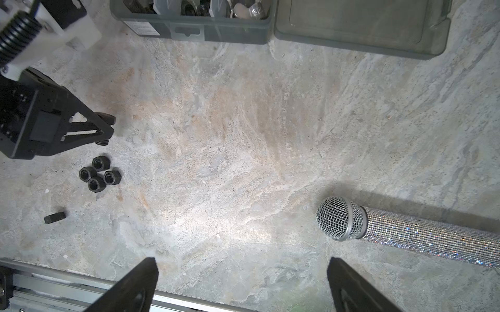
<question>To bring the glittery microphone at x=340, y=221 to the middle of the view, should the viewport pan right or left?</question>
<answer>right</answer>
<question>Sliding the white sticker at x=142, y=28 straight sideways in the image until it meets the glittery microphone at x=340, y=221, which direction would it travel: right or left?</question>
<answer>right</answer>
